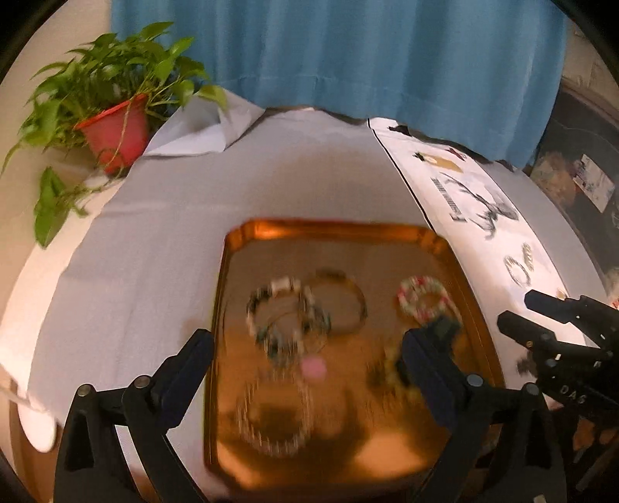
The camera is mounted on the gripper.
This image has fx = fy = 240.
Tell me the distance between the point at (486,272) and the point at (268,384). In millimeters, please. I'd say 288 millimeters.
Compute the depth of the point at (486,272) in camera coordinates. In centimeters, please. It's 24.9 centimeters away.
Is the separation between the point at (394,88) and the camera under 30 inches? yep
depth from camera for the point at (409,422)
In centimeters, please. I'd estimate 14.4 centimeters.
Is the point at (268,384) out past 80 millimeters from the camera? yep
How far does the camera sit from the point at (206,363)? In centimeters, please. It's 9.6 centimeters away.
